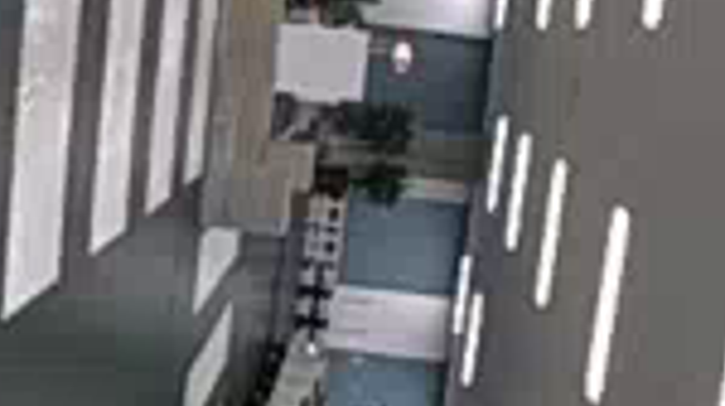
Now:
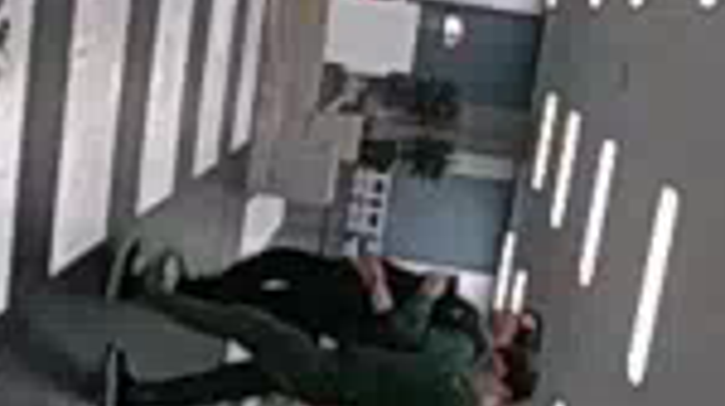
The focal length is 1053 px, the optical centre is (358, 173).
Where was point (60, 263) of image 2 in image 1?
[12, 308]
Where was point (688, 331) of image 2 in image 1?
[645, 349]
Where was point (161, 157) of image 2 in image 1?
[113, 195]
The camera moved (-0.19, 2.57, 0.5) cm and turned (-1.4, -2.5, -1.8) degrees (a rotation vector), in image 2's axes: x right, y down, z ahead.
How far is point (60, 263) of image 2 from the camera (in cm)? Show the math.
Match in image 1: (12, 308)
Lens distortion: small
Without the rotation = (12, 308) rotated by (1.4, 2.5, 1.8) degrees = (59, 270)
Parallax in y = 270 - 263 = 7 px, too small to triangulate
Depth ~ 339.3 cm
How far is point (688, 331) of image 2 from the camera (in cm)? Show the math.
Match in image 1: (645, 349)
Lens distortion: small
Without the rotation = (645, 349) rotated by (1.4, 2.5, 1.8) degrees = (688, 334)
Parallax in y = 334 - 331 = 3 px, too small to triangulate
Depth ~ 572.0 cm
